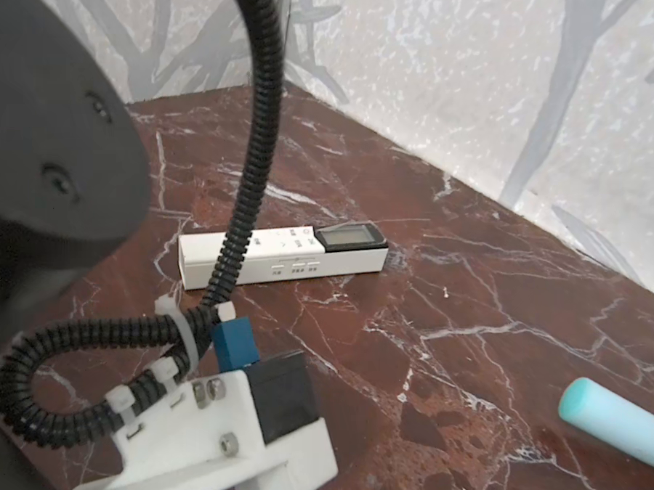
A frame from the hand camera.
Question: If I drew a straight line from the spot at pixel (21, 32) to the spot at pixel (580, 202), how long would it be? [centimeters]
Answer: around 51.2 cm

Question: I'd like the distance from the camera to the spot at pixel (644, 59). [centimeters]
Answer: around 45.4 cm

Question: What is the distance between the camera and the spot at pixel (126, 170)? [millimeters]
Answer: around 87 mm

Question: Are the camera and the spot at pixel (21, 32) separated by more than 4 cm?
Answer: yes

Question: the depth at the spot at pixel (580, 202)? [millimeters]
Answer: around 507 mm

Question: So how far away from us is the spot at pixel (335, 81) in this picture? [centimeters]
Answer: around 69.2 cm

